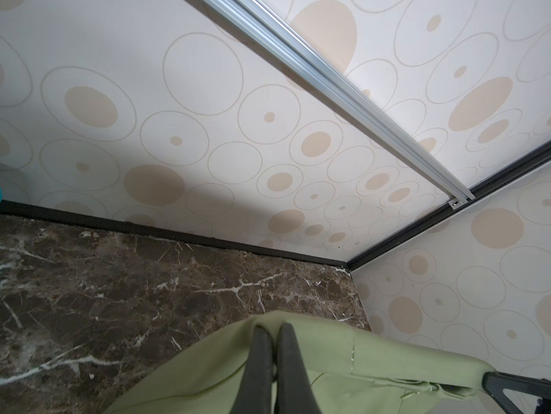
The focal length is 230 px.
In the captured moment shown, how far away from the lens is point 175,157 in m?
0.402

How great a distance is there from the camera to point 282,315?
10.0 centimetres

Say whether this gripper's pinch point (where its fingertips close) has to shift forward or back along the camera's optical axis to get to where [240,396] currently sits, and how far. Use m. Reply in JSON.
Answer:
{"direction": "back", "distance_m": 0.032}

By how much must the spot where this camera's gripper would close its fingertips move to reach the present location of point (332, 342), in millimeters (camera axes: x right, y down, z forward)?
(30, 11, 20)

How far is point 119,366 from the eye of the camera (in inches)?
13.57

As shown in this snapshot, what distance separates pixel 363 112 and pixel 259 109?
16.3 centimetres

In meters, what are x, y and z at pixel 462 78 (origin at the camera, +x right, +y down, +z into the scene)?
(0.304, -0.195, 0.380)

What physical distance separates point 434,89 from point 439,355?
1.227 feet

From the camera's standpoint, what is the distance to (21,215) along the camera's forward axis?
1.234 ft

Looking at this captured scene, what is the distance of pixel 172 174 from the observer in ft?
1.413

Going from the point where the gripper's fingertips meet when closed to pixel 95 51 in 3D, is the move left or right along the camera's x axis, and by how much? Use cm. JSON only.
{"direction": "left", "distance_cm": 20.8}

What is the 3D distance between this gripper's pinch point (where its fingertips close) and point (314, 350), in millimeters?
29

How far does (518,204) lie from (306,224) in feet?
1.779

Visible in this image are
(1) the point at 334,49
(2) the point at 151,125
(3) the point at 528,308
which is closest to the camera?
(1) the point at 334,49

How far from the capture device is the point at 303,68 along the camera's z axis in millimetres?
293

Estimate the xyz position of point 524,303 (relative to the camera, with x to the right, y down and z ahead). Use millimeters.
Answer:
(597, 217, 561)

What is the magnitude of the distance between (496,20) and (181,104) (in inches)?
17.69

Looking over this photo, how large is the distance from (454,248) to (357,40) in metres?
0.654

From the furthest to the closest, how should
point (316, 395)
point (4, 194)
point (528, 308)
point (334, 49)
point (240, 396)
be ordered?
1. point (528, 308)
2. point (4, 194)
3. point (334, 49)
4. point (316, 395)
5. point (240, 396)

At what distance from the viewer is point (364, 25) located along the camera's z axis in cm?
29.3

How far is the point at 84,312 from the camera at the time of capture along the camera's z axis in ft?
1.162

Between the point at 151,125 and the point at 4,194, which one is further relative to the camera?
the point at 4,194

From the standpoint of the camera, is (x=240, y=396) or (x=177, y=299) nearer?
(x=240, y=396)

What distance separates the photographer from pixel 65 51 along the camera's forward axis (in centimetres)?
26.1

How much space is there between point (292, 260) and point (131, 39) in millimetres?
601

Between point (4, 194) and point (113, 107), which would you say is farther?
point (4, 194)

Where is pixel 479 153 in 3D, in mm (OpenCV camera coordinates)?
(475, -117, 545)
